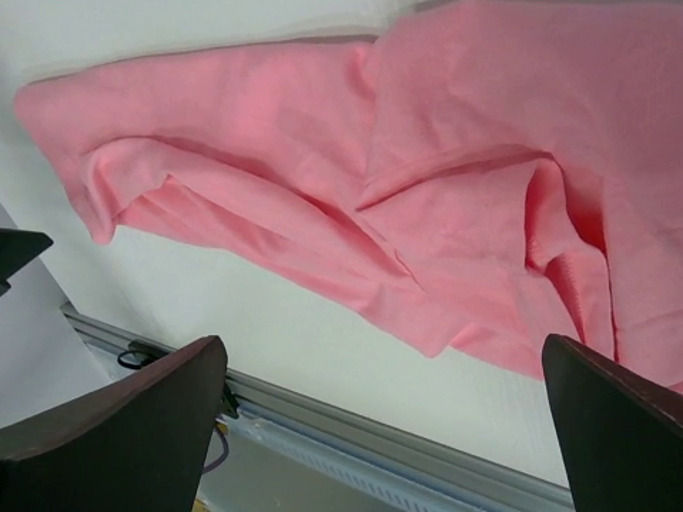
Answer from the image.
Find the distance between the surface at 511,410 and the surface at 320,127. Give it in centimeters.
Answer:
A string stretched from the surface at 511,410 to the surface at 320,127 would measure 21 cm.
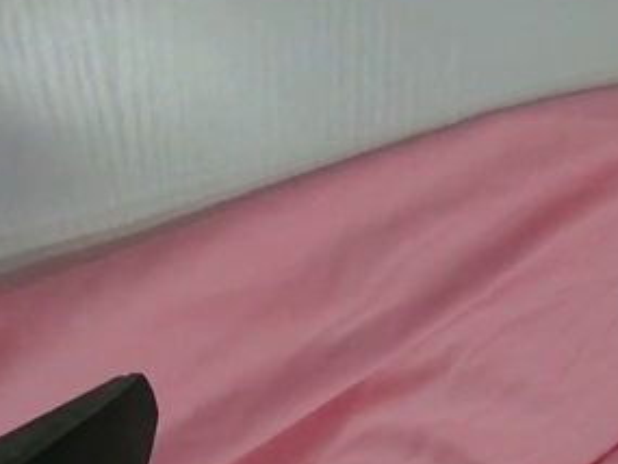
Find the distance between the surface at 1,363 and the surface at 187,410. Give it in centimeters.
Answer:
A string stretched from the surface at 1,363 to the surface at 187,410 would measure 6 cm.
